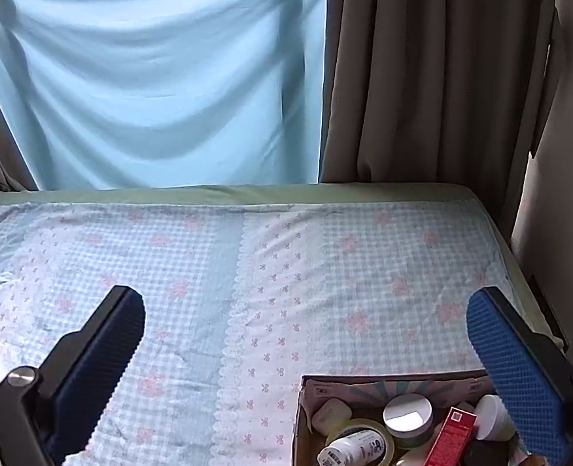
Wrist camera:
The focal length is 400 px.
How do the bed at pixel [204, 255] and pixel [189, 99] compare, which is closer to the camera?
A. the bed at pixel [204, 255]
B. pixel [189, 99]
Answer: A
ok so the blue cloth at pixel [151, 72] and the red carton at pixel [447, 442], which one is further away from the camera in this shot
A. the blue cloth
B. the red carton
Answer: A
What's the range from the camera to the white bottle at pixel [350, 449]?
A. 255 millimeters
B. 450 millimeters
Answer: B
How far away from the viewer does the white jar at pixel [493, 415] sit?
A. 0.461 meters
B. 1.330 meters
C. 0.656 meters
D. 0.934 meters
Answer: A
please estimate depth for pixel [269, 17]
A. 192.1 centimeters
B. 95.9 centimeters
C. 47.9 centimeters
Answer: B
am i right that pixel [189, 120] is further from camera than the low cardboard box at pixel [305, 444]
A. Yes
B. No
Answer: A
